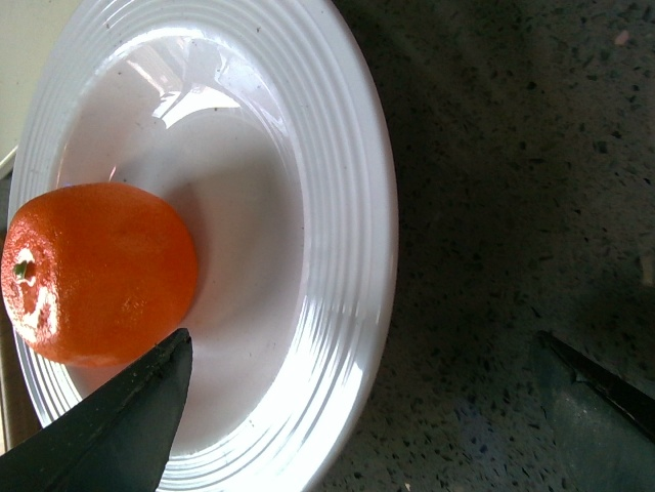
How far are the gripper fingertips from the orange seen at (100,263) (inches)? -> Approximately 3.7 inches.
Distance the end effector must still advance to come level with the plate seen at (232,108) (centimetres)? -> Approximately 9.0 centimetres.
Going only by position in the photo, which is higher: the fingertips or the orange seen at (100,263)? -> The orange seen at (100,263).
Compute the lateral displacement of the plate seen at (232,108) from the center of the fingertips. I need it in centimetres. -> 4.5 centimetres to the left.
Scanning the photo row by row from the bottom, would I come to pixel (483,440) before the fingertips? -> Yes.
